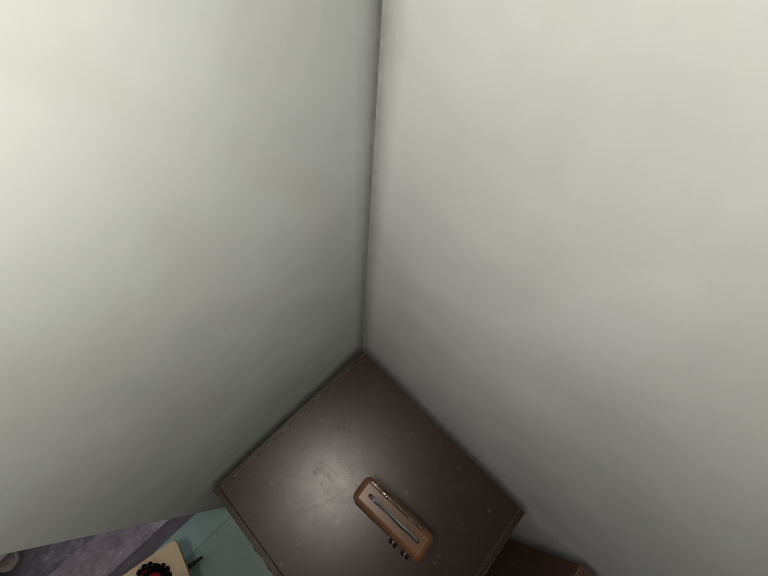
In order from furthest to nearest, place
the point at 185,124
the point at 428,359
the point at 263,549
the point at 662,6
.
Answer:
1. the point at 263,549
2. the point at 428,359
3. the point at 185,124
4. the point at 662,6

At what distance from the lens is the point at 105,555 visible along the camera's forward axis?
173.8 cm

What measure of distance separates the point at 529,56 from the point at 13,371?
0.607 meters

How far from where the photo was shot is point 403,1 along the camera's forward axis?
386mm

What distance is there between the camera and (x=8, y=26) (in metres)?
0.218

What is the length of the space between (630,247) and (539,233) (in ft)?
0.331

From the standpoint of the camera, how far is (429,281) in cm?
72.4

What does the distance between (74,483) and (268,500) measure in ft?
2.327

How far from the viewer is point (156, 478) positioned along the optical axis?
82.5 cm

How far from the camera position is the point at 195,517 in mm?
1799

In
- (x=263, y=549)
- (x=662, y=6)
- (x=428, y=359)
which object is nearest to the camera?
(x=662, y=6)

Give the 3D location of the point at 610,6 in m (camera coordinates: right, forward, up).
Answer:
(0.170, 0.268, 0.212)

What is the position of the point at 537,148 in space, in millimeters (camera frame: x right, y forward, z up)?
(164, 380, 149)

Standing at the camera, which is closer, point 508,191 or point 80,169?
point 80,169

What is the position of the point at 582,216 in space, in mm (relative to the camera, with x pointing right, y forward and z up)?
(218, 392, 79)

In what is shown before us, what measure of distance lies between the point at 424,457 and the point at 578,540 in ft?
1.643

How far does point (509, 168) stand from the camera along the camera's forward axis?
421 millimetres

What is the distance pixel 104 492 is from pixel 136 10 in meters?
0.820

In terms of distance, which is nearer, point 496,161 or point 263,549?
point 496,161

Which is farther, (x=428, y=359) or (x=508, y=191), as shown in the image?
(x=428, y=359)

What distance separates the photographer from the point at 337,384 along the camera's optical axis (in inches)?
54.12

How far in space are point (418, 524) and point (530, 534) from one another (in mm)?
631

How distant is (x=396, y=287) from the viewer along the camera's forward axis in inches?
33.74
